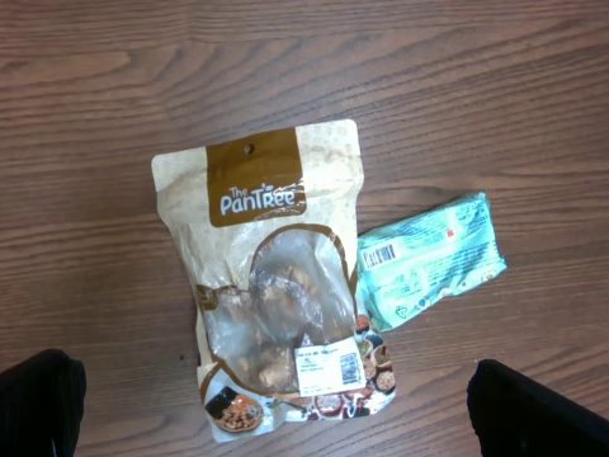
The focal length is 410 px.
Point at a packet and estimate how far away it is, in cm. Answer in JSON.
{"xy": [256, 192], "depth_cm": 29.0}
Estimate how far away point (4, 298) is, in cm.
31.0
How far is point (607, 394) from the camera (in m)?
0.373
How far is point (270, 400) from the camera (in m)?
0.306
